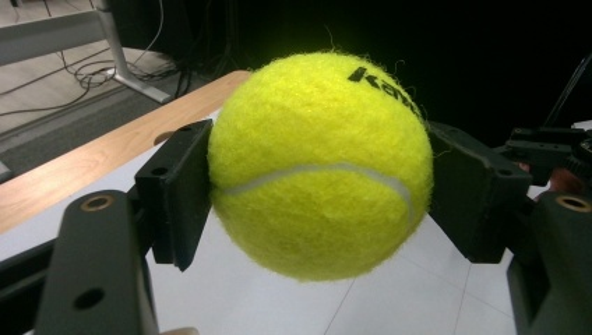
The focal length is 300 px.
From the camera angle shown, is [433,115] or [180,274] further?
[433,115]

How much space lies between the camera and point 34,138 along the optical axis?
139.6 centimetres

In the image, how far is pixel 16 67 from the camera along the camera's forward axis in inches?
72.91

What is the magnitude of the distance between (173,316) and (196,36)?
5.622 feet

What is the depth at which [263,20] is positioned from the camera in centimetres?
138.8

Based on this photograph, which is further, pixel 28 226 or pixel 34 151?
pixel 34 151

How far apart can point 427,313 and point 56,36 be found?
1889mm

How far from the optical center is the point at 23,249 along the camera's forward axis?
27.8 cm

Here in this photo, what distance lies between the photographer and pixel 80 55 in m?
2.06

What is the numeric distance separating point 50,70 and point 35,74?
0.09 m

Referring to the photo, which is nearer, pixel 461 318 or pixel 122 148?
pixel 461 318

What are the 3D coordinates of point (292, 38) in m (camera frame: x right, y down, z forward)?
(-0.015, -0.581, 1.356)

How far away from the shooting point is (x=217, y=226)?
317mm

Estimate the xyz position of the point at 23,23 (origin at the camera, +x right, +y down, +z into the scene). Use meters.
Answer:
(-1.186, -0.630, 1.313)

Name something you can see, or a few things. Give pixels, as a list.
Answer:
- tennis ball [319, 164]

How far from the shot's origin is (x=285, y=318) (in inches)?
10.06

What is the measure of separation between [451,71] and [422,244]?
2.538ft

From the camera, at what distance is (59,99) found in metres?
1.65
